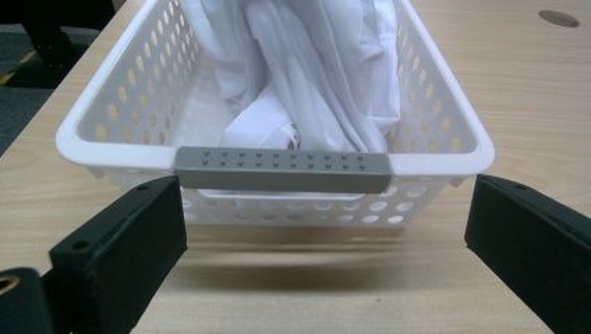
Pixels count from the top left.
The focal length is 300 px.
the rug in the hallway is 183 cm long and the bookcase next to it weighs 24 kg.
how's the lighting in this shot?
it's bright enough to see everything clearly, with a soft shadow under the front of the basket.

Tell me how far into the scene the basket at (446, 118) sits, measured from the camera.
about 15.0 centimetres

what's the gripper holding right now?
nothing

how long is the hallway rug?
183 cm

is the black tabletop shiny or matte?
the tabletop isn't black, it's a light wood color.

